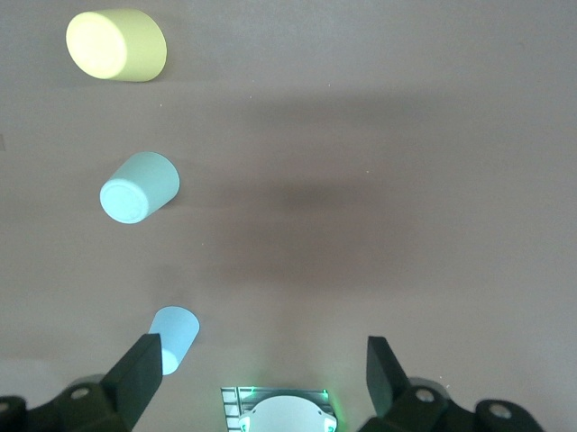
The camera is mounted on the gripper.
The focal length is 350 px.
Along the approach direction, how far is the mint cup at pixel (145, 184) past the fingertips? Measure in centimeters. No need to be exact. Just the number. 25
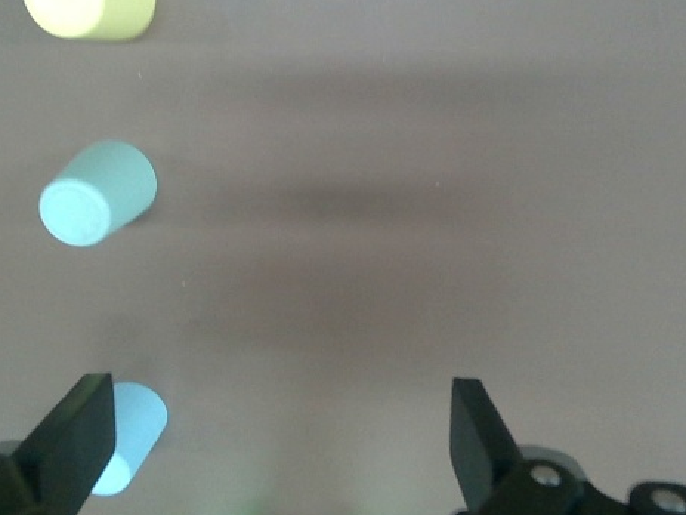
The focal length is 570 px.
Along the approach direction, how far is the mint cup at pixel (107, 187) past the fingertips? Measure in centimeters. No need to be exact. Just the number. 29
